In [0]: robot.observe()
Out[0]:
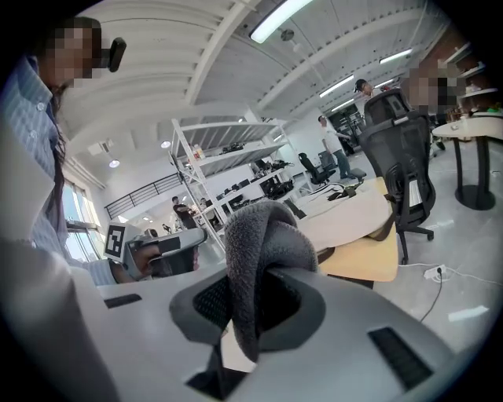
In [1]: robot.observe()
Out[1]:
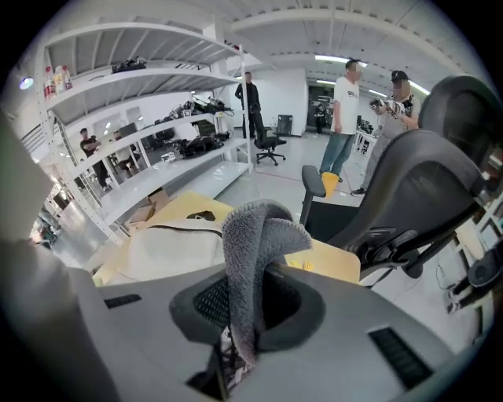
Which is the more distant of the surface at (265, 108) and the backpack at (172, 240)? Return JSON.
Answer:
{"estimate": "surface at (265, 108)"}
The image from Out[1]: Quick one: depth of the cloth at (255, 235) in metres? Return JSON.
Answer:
{"estimate_m": 0.077}
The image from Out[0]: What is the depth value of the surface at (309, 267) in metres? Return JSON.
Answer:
{"estimate_m": 0.090}
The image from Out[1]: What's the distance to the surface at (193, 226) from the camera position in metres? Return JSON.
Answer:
{"estimate_m": 0.233}
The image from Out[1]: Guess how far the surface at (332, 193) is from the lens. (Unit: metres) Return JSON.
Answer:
{"estimate_m": 1.589}
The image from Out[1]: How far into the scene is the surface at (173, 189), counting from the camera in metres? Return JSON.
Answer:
{"estimate_m": 1.577}
